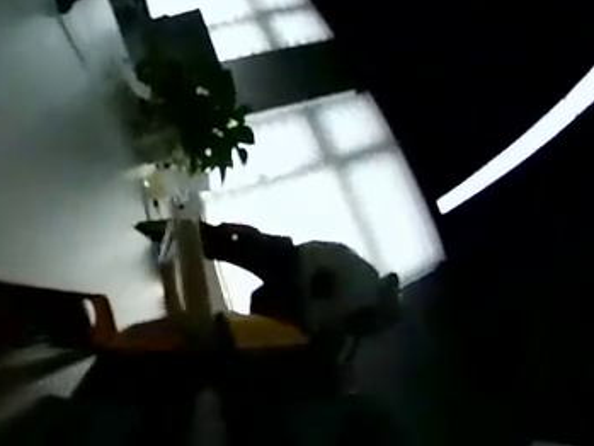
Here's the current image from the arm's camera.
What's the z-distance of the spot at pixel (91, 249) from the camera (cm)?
33.3 centimeters
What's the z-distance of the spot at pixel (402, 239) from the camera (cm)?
281.0 centimeters
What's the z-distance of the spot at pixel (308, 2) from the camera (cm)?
328.5 centimeters
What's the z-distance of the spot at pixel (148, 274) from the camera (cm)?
62.4 centimeters
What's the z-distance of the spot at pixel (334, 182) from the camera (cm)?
281.7 centimeters
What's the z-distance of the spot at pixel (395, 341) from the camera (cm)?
258.8 centimeters
